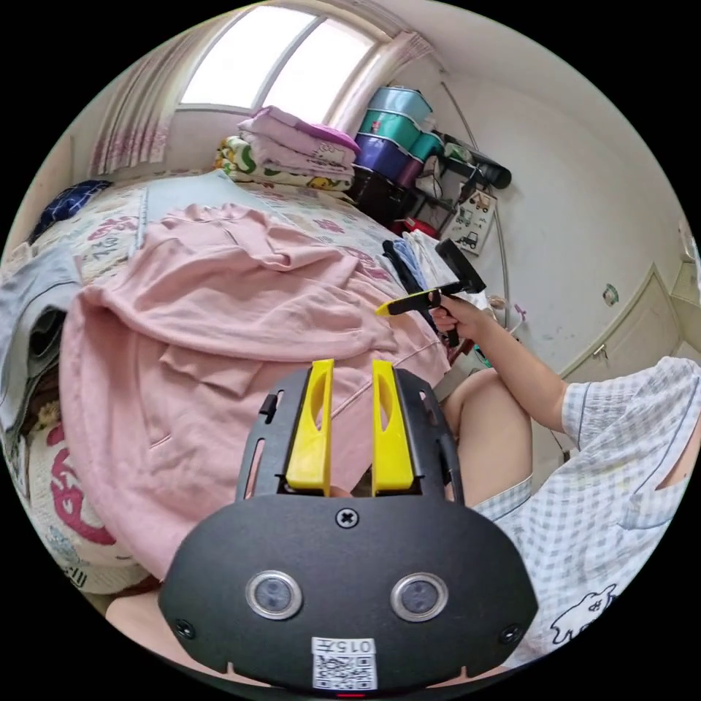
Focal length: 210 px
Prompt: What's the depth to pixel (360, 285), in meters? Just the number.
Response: 0.532

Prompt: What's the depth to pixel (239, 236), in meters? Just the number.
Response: 0.454

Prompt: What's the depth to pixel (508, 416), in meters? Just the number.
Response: 0.371

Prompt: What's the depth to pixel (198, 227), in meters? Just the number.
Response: 0.411

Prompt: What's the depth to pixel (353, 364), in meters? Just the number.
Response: 0.362

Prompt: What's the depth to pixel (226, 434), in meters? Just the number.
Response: 0.203

